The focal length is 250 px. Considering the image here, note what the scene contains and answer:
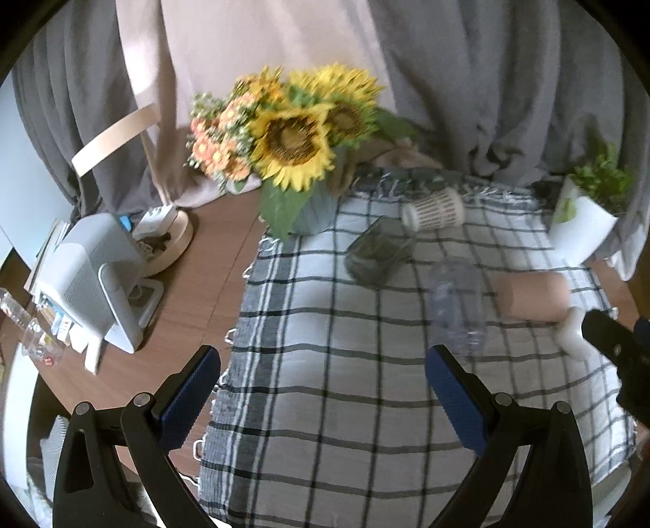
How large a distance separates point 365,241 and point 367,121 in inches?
6.18

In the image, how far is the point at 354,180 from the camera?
471 mm

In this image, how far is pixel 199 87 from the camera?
0.321 meters

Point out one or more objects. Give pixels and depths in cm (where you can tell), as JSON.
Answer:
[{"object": "checked cloth", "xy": [325, 427], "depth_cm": 23.7}, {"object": "sunflower vase", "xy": [309, 211]}]

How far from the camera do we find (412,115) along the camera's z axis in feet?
1.396

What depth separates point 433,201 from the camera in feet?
1.209

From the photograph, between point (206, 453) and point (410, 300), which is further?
point (410, 300)

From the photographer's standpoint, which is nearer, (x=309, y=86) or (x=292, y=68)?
(x=309, y=86)

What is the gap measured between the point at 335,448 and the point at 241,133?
34.1cm

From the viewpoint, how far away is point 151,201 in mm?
546

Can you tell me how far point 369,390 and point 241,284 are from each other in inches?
9.72

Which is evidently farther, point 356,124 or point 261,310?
point 261,310

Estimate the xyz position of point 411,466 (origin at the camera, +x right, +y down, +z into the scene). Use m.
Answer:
(0.094, 0.202, 0.195)

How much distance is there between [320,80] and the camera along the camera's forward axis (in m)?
0.257

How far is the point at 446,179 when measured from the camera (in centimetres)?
44.9

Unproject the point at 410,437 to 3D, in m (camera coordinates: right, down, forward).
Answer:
(0.096, 0.174, 0.217)

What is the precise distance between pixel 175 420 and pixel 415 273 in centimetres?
35.3

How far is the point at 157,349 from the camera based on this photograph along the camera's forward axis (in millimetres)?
317
